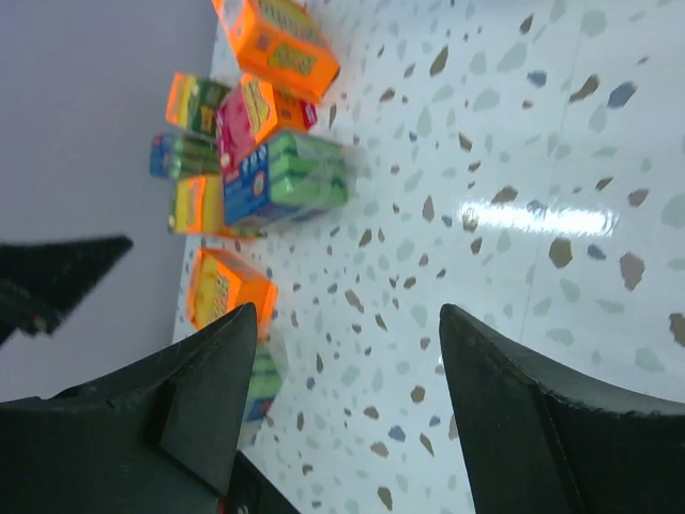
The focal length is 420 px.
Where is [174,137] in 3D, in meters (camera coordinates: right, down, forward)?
(-0.243, -0.174, 0.577)

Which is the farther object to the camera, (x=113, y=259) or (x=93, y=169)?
(x=93, y=169)

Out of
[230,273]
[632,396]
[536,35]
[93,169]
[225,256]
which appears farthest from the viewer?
[93,169]

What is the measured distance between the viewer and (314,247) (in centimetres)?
45.2

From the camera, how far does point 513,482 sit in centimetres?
8.3

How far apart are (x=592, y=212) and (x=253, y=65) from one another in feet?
1.056

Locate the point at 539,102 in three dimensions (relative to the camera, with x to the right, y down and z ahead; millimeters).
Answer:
(127, -109, 282)

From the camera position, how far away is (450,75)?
13.29 inches

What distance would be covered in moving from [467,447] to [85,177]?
2.324ft

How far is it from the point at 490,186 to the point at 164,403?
277mm

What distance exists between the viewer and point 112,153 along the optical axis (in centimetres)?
65.8

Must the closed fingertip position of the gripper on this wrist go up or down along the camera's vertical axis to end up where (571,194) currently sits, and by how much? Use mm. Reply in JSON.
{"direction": "up", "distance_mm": 61}

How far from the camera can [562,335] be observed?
261 mm

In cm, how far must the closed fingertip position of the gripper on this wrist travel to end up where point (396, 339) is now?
21.9

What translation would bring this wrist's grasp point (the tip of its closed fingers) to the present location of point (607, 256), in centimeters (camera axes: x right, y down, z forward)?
(15.3, -2.2, 9.7)

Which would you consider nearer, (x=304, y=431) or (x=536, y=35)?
(x=536, y=35)

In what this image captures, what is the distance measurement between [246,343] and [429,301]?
8.84 inches

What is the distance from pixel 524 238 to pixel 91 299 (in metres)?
0.669

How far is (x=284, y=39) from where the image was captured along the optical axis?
1.291 ft

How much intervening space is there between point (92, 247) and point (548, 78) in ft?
1.174

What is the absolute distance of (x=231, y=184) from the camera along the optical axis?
44.8 cm

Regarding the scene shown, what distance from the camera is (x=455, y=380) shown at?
0.127 m

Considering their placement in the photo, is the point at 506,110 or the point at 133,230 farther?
the point at 133,230

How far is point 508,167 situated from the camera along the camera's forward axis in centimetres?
29.6

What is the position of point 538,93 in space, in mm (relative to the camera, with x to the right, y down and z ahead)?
(127, -115, 283)

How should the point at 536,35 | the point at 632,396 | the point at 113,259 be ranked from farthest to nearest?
the point at 113,259 > the point at 536,35 > the point at 632,396

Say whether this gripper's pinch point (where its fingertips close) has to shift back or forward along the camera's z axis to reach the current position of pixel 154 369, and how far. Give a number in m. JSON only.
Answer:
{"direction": "back", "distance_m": 0.063}
